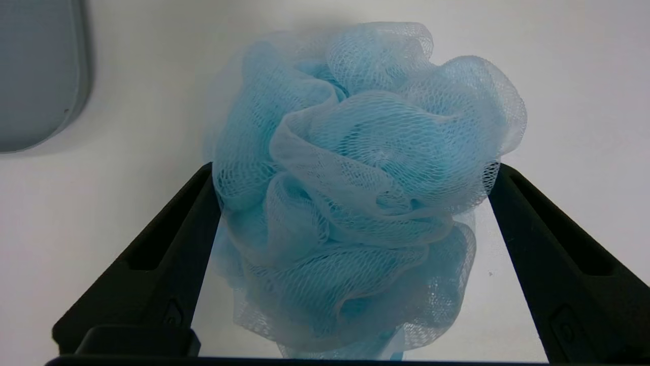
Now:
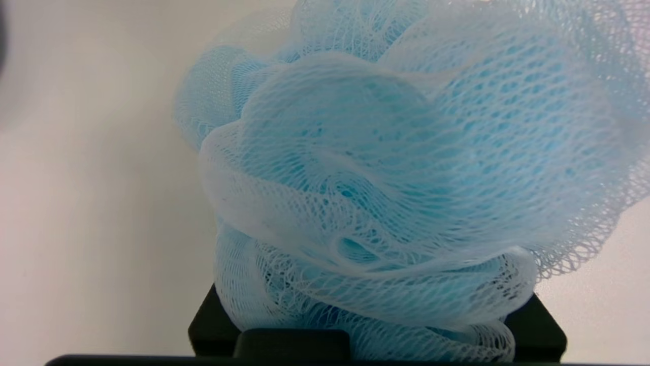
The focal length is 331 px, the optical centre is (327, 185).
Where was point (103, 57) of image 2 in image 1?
[158, 96]
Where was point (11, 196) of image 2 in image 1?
[80, 199]
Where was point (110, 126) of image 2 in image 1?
[159, 145]
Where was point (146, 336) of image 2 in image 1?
hidden
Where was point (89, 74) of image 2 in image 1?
[147, 108]
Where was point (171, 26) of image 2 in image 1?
[209, 74]
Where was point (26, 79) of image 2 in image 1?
[102, 112]
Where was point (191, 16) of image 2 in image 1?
[223, 67]
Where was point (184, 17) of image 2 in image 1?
[218, 67]
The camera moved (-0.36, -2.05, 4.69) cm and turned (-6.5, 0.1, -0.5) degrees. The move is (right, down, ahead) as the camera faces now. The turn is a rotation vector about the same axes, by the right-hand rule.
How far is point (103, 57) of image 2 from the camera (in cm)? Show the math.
Same point in image 1: (158, 96)
Lens distortion: small
With the camera's turn undone = (158, 96) rotated by (6.5, -0.1, 0.5) degrees = (152, 53)
Shift in x = 152 − 103 = 49 px
Pixels from centre = 152 − 327 = -175 px
Depth = (focal length × move right − pixels from centre × move ahead) ÷ shift = (331 × (-0.36) − (-175) × 4.69) ÷ 49 = (-119.16 − (-820.75)) ÷ 49 = 701.59 ÷ 49 = 14.3 cm
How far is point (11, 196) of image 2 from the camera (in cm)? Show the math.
Same point in image 1: (80, 199)
Lens distortion: small
With the camera's turn undone = (80, 199) rotated by (6.5, -0.1, 0.5) degrees = (79, 159)
Shift in x = 79 − 11 = 68 px
Pixels from centre = 79 − 327 = -248 px
Depth = (focal length × move right − pixels from centre × move ahead) ÷ shift = (331 × (-0.36) − (-248) × 4.69) ÷ 68 = (-119.16 − (-1163.12)) ÷ 68 = 1043.96 ÷ 68 = 15.4 cm
